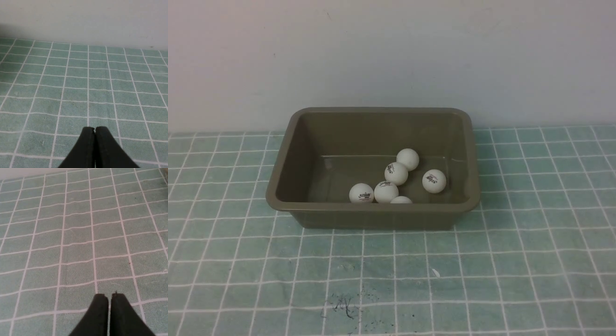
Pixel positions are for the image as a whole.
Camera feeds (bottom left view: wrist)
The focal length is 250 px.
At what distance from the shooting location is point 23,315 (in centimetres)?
28.3

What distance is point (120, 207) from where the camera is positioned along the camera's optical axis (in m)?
0.414

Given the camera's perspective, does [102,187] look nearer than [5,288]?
No

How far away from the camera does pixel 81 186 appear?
48.8 centimetres

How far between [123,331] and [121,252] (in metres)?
0.256

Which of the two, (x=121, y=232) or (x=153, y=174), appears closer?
(x=121, y=232)

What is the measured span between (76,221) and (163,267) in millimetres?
166

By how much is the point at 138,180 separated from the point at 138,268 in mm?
233

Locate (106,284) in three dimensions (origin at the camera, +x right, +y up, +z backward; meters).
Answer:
(0.026, -0.039, -0.296)

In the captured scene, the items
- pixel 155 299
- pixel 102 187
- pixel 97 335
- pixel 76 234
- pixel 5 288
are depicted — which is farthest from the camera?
pixel 102 187

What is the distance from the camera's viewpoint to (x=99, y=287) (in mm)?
295

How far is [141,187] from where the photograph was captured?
17.75 inches

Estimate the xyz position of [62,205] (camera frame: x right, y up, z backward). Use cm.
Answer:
(-3.7, 8.2, -44.6)

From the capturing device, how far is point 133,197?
433 millimetres

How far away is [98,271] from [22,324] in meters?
0.107

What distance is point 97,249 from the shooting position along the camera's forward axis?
0.345 metres

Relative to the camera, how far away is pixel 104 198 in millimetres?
443
